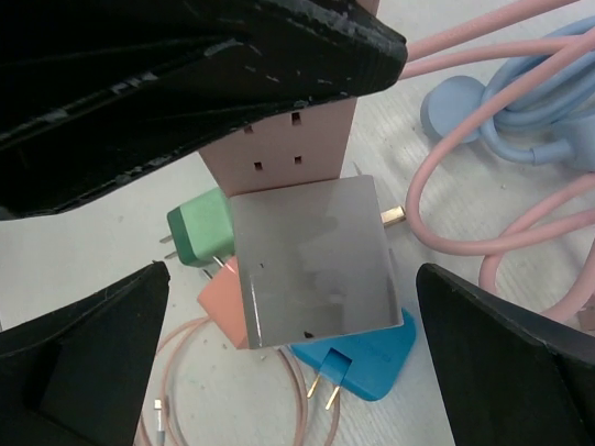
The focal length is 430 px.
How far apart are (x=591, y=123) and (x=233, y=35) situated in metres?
0.212

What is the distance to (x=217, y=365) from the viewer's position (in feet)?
0.949

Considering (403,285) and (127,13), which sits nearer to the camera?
(127,13)

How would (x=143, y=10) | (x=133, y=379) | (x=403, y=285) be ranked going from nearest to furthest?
(x=143, y=10) → (x=133, y=379) → (x=403, y=285)

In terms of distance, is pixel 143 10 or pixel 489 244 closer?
pixel 143 10

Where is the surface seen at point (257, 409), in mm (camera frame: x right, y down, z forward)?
(-25, 119, 274)

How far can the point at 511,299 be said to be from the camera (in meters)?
0.236

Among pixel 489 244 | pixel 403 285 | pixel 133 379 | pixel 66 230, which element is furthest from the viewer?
pixel 66 230

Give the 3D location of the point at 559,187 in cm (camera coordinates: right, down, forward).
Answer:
(14.5, -2.0, 23.8)

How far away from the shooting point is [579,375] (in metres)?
0.065

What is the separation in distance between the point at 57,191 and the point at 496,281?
0.226 m

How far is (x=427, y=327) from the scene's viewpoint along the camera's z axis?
13.9 centimetres

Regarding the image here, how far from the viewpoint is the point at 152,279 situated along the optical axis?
0.439 feet

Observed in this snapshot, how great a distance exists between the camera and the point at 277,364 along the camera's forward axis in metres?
0.275

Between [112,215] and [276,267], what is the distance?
24.2cm

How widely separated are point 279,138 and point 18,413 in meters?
0.080

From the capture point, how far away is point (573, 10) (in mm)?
250

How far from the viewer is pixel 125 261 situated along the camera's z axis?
13.02 inches

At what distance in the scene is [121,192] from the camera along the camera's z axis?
0.344 m

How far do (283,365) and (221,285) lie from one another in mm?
64

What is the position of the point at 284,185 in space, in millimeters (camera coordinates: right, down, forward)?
(-5, -13, 149)

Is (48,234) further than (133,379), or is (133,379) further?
(48,234)
